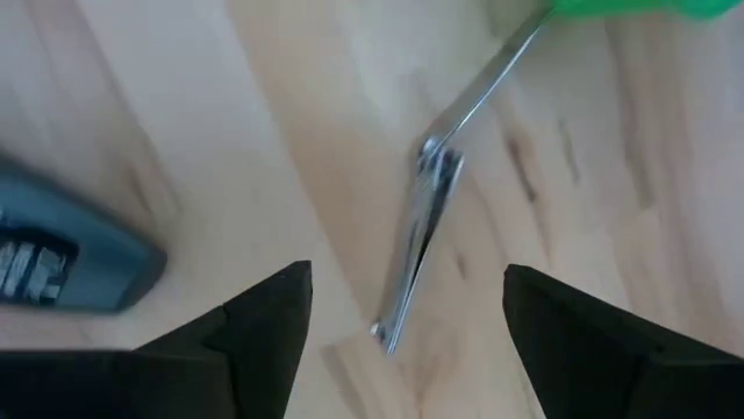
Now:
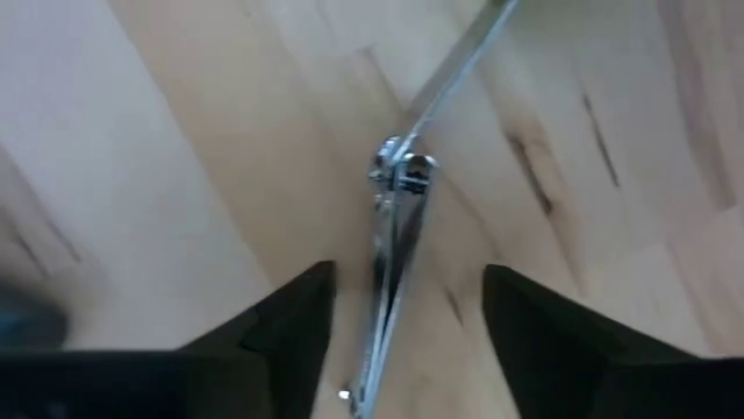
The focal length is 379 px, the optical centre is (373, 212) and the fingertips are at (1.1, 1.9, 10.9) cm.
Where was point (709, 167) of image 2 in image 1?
[637, 178]
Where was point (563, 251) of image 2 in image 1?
[540, 231]
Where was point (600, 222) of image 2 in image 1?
[565, 211]
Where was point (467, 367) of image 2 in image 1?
[470, 313]
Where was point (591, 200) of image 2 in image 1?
[560, 194]
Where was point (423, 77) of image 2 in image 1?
[452, 97]
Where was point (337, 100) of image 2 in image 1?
[392, 106]
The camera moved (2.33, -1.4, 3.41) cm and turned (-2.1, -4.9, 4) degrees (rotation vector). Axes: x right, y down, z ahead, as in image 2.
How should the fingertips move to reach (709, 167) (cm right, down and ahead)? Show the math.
In image 1: (637, 178)
Lens distortion: small
Corrected for the turn = (637, 178) rotated by (2.1, 4.9, -4) degrees = (686, 140)
Disparity in y = 140 - 167 = -27 px
Pixels from centre = 140 - 212 = -72 px
Depth = (focal length * move down - pixels from centre * move ahead) / disparity = (379 * (-1.4) - (-72) * 3.41) / (-27) = (-530.6 - (-245.52)) / (-27) = -285.08 / (-27) = 10.6 cm
Right of the camera = (x - centre x) * depth / focal length = (709 - 373) * 10.6 / 379 = 9.4 cm
Down from the camera = (y - centre y) * depth / focal length = (167 - 212) * 10.6 / 379 = -1.3 cm
Offset = (right, down, depth) - fingertips = (9.4, -1.3, 10.6) - (1.1, 1.9, 10.9) = (8.3, -3.2, -0.3) cm
Would the fingertips close on that exact spot? no
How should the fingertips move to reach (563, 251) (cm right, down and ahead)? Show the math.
In image 1: (540, 231)
Lens distortion: small
Corrected for the turn = (540, 231) rotated by (2.1, 4.9, -4) degrees = (581, 204)
Disparity in y = 204 - 251 = -47 px
Pixels from centre = 204 - 212 = -8 px
Depth = (focal length * move down - pixels from centre * move ahead) / disparity = (379 * (-1.4) - (-8) * 3.41) / (-47) = (-530.6 - (-27.28)) / (-47) = -503.32 / (-47) = 10.7 cm
Right of the camera = (x - centre x) * depth / focal length = (563 - 373) * 10.7 / 379 = 5.4 cm
Down from the camera = (y - centre y) * depth / focal length = (251 - 212) * 10.7 / 379 = 1.1 cm
Offset = (right, down, depth) - fingertips = (5.4, 1.1, 10.7) - (1.1, 1.9, 10.9) = (4.3, -0.8, -0.2) cm
Would the fingertips close on that exact spot? maybe
